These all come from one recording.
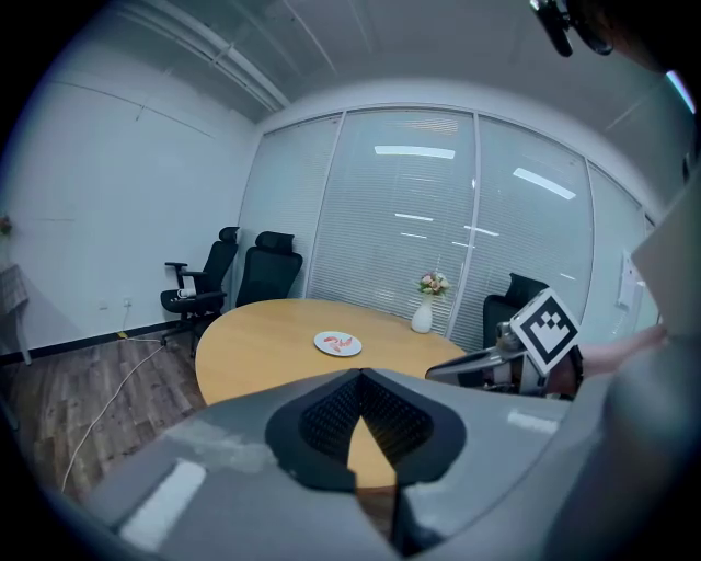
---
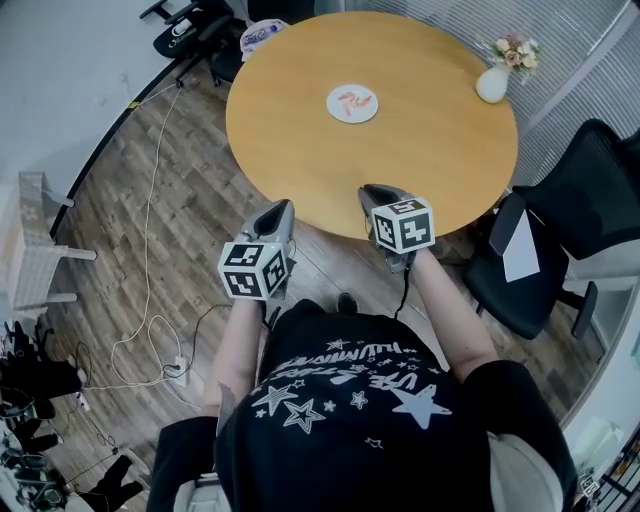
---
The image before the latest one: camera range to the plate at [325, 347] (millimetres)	467
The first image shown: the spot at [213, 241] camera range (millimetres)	1465
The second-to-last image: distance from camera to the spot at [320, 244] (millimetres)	1222
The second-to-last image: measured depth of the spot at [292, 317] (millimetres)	648
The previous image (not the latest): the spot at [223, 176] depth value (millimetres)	1342
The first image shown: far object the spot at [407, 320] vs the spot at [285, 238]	spot at [285, 238]
